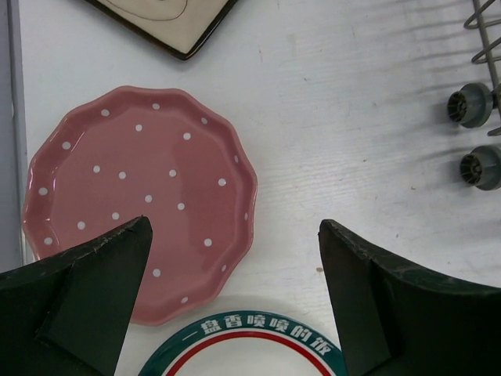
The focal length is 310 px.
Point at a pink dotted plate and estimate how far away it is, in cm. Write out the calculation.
Location: (138, 152)
Edges: (51, 134), (238, 262)
Size in the image = sqrt((238 - 51)^2 + (262 - 134)^2) = 227 px
Real size ≈ 19.2 cm
Depth = focal length * real size / size in the image = 310 * 19.2 / 227 = 26.2 cm
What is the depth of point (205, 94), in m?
0.281
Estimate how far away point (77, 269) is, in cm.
8.7
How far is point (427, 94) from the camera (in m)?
0.272
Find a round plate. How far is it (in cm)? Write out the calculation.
Location: (236, 342)
Edges: (163, 343), (332, 343)
Size in the image = 332 - 163 = 169 px
Real size ≈ 12.9 cm
Depth = focal length * real size / size in the image = 310 * 12.9 / 169 = 23.7 cm
